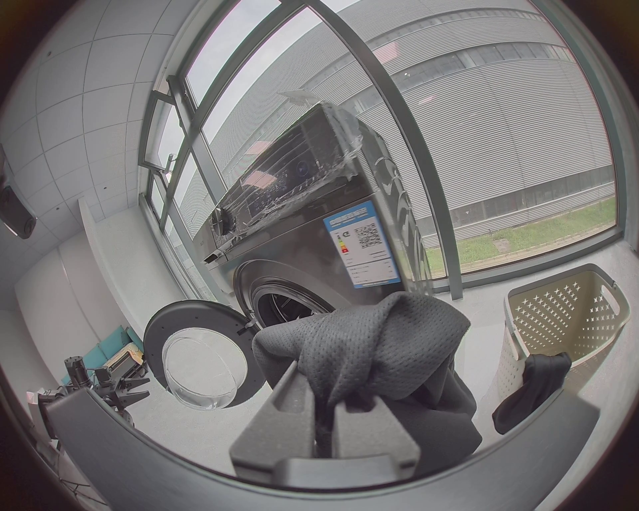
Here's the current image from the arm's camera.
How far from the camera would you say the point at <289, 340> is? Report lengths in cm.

8.6 cm

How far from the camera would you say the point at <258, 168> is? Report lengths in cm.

23.5 cm

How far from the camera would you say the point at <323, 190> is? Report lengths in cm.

19.8 cm

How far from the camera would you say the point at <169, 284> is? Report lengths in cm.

290.3 cm

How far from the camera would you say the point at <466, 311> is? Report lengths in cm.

67.8 cm

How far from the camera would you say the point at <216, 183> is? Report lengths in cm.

136.6 cm

